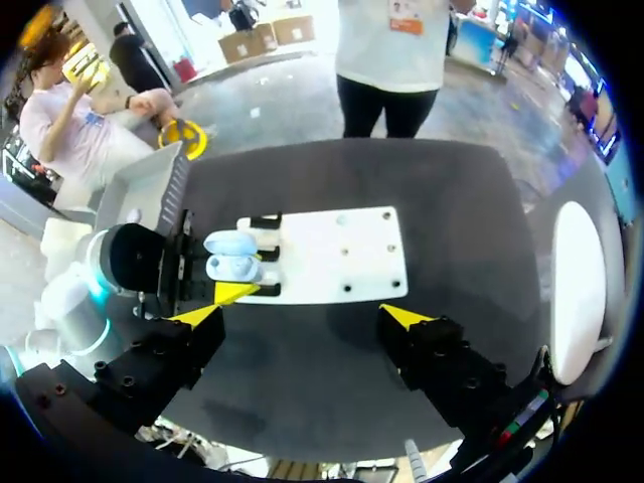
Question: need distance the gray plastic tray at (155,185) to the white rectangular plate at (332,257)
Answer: approx 53.8 centimetres

